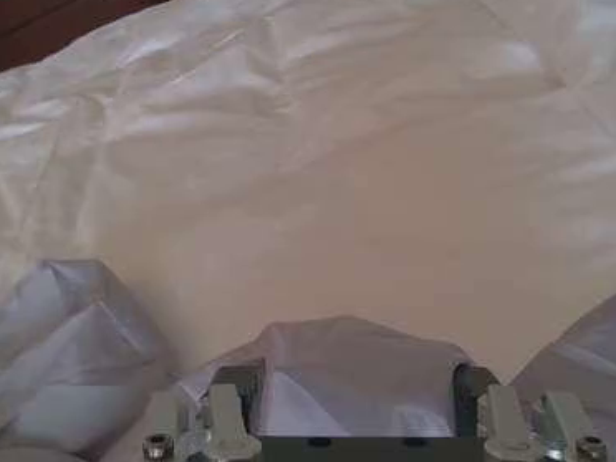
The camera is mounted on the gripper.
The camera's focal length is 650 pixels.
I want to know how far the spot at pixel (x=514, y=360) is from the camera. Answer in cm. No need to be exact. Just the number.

38

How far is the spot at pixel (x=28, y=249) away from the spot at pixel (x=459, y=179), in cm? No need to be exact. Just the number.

50

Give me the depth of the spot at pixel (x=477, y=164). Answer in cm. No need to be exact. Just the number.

53

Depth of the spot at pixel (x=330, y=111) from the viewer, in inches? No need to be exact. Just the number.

28

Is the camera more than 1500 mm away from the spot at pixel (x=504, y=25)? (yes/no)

No

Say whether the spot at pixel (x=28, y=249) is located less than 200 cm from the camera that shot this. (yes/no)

Yes

